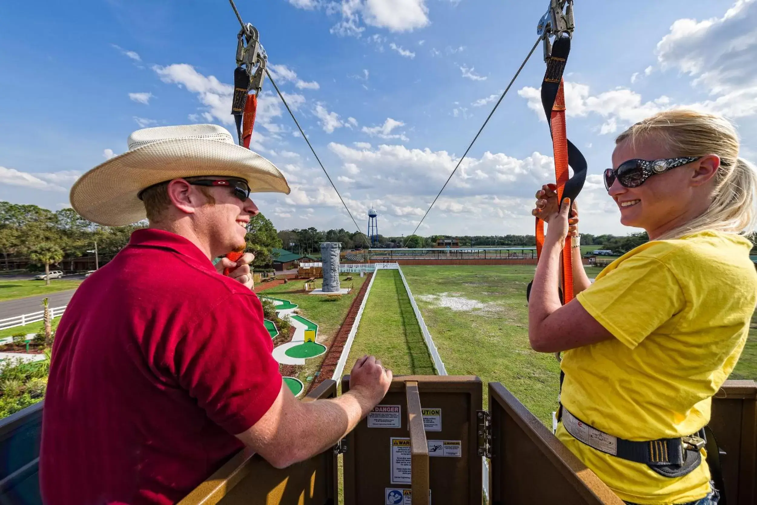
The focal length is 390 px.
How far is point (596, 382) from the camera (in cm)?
53.5
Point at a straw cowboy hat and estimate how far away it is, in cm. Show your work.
Location: (167, 165)
Opposite edges: (72, 191), (256, 153)
Apparent size = √((256 − 72)² + (191 − 153)²) = 188 px
Real size ≈ 29.8 cm
Distance = focal length × real size ÷ apparent size = 390 × 29.8 ÷ 188 = 61.8 cm
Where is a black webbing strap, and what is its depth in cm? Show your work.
Location: (549, 103)
Opposite edges: (555, 41), (574, 200)
Apparent size = √((574 − 555)² + (200 − 41)²) = 160 px
Real size ≈ 30.0 cm
Distance = focal length × real size ÷ apparent size = 390 × 30.0 ÷ 160 = 73.1 cm
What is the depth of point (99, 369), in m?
0.451
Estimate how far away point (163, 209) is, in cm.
58.1
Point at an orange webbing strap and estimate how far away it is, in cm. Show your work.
Location: (562, 182)
Opposite edges: (560, 79), (563, 303)
Apparent size = √((563 − 560)² + (303 − 79)²) = 224 px
Real size ≈ 42.2 cm
Distance = focal length × real size ÷ apparent size = 390 × 42.2 ÷ 224 = 73.5 cm
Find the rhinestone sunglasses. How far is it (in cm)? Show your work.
Location: (642, 170)
Opposite edges: (605, 179), (700, 156)
Apparent size = √((700 − 605)² + (179 − 156)²) = 98 px
Real size ≈ 14.1 cm
Distance = focal length × real size ÷ apparent size = 390 × 14.1 ÷ 98 = 56.1 cm
